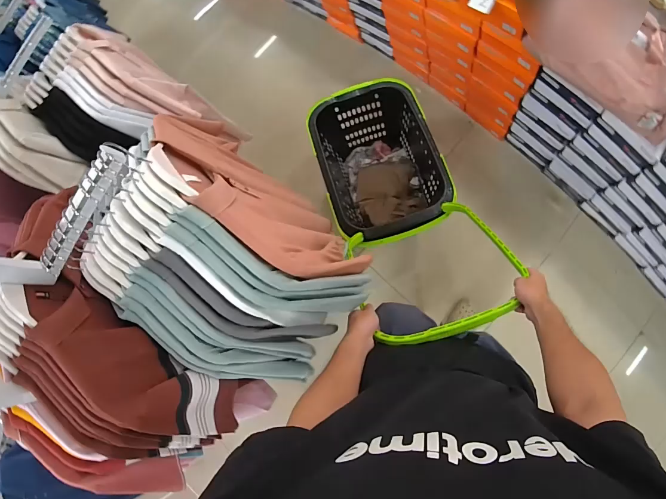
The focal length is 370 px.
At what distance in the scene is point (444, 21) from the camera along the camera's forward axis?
38.61 inches

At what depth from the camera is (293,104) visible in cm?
181.2

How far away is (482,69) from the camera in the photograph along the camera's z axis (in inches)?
41.59

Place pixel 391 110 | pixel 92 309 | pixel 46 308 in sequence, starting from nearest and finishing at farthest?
pixel 46 308
pixel 92 309
pixel 391 110

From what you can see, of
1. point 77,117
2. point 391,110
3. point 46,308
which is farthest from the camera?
point 391,110

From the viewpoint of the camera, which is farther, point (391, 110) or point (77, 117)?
point (391, 110)

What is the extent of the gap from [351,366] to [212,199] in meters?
0.34

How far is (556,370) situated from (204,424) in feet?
1.82

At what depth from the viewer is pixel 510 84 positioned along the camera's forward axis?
1004mm

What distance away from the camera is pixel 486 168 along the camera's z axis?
58.82 inches

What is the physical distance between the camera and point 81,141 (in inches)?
27.48

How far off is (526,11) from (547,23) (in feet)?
0.22

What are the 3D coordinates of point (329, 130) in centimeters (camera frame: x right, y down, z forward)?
(-1.6, -43.9, 129.8)

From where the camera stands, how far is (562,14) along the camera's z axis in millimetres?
616

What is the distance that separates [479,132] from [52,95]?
5.130 feet

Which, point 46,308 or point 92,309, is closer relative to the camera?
point 46,308

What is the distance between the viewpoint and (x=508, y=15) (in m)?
0.74

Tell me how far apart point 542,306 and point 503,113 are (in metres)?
0.95

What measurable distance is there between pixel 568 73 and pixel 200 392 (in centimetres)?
105.9

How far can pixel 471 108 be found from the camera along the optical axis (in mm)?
1385

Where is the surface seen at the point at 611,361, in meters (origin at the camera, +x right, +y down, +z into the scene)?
(1.195, 0.509, 1.190)

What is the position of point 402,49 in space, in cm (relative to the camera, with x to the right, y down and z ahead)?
(29.9, -87.8, 141.2)
